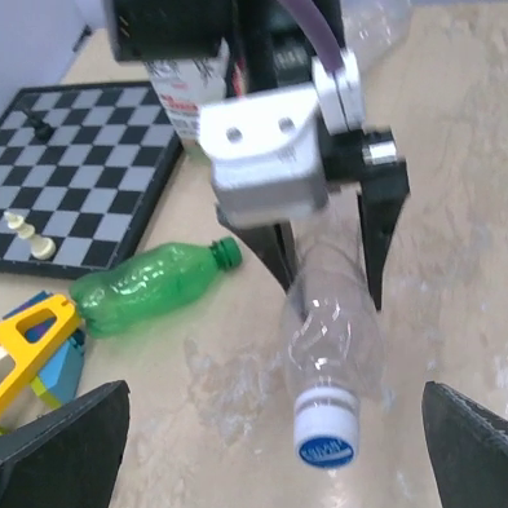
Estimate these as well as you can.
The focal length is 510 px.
Q1. If the photo is rotated 180 degrees, on which side of the cap located at <326, 425> does the green bottle located at <168, 277> appear, left or right?
a: left
b: right
A1. b: right

Q2. Viewed from the camera, which direction does the cap located at <326, 425> move if it trades places with the green bottle located at <168, 277>: right or left?
a: left
b: right
A2. a: left

Q3. If a robot planned a grasp for the cap located at <326, 425> assuming it was the size of the green bottle located at <168, 277>, would it underestimate or overestimate the object's width?
a: underestimate
b: overestimate
A3. b: overestimate

Q4. If a fog effect that thickens with distance were added to this image, which of the cap located at <326, 425> or the green bottle located at <168, 277> would stay more clearly visible?
a: the green bottle
b: the cap
A4. b: the cap

